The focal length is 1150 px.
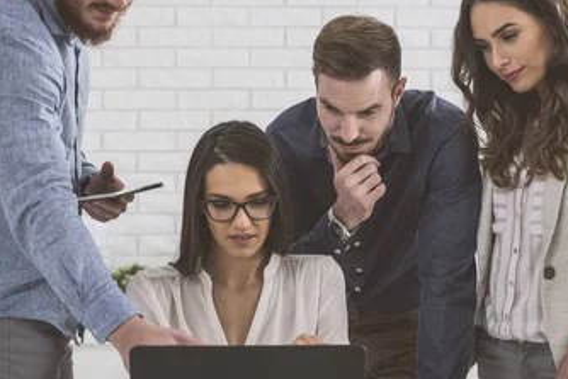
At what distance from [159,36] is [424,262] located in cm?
230

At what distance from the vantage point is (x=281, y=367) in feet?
5.14

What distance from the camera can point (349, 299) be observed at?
8.57 feet

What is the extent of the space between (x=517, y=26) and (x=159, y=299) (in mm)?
843

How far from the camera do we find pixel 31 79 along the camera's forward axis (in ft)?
6.08

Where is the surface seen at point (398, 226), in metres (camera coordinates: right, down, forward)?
(0.25, 0.08, 2.49)

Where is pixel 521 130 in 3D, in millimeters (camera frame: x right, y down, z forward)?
(445, -112, 2161)

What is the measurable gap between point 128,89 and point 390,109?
2168mm

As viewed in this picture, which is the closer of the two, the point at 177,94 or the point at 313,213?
the point at 313,213

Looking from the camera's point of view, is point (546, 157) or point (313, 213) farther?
point (313, 213)

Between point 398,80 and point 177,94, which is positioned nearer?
point 398,80

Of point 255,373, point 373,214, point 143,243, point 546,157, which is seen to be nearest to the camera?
point 255,373

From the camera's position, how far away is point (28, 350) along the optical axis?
6.49 feet

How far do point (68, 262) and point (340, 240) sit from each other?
77cm

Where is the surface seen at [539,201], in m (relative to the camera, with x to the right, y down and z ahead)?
(0.46, 0.02, 2.09)

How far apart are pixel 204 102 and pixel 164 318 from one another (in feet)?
7.26

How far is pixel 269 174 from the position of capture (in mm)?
2248

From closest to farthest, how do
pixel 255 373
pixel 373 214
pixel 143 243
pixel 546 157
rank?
1. pixel 255 373
2. pixel 546 157
3. pixel 373 214
4. pixel 143 243

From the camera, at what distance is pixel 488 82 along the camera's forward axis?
2251 mm

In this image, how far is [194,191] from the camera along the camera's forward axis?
2.25 m

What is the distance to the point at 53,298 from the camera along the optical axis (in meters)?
1.99

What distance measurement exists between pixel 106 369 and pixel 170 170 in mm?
845

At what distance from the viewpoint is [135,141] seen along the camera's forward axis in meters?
4.29
